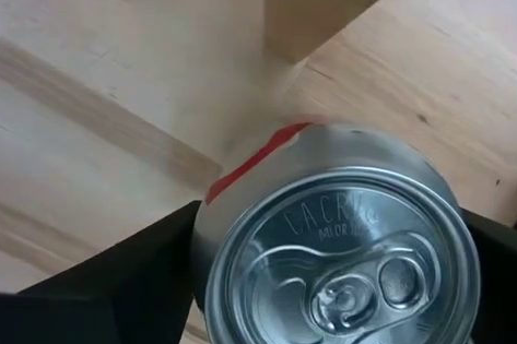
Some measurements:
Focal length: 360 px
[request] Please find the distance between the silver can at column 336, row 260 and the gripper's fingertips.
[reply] 35 millimetres.
